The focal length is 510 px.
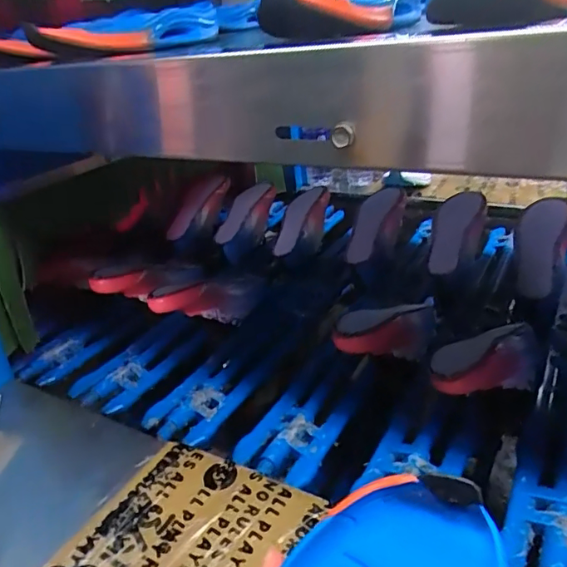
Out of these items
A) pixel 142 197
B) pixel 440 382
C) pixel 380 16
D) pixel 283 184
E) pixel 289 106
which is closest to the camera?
pixel 289 106

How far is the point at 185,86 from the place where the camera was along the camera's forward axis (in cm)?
40.5

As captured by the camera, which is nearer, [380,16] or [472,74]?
[380,16]

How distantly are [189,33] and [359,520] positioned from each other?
0.603 meters

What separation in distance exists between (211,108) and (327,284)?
52.6 cm

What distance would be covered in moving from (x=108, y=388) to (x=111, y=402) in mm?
25

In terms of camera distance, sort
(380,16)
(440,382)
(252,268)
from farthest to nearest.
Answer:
(252,268) > (440,382) > (380,16)

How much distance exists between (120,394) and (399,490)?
1.813 ft

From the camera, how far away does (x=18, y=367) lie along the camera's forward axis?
0.756 metres

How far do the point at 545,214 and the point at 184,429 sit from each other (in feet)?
2.097

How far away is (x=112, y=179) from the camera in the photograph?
83.5 centimetres

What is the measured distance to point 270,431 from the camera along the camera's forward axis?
0.601 meters

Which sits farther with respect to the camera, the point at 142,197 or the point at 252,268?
the point at 252,268

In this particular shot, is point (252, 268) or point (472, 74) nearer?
point (472, 74)

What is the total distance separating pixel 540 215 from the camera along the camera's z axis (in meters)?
0.819

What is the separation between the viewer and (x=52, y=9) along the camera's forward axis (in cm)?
76.4

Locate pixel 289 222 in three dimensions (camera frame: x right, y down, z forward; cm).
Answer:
(1.2, -12.0, 100.6)

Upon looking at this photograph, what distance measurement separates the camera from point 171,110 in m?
0.425

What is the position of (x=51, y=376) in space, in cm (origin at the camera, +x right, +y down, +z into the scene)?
(-34.6, 13.9, 77.0)

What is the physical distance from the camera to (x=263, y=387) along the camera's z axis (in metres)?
0.724

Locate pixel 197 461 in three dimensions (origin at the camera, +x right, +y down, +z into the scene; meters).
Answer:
(-0.089, 0.185, 0.533)

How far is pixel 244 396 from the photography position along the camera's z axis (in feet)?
2.218

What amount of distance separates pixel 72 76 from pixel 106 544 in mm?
421
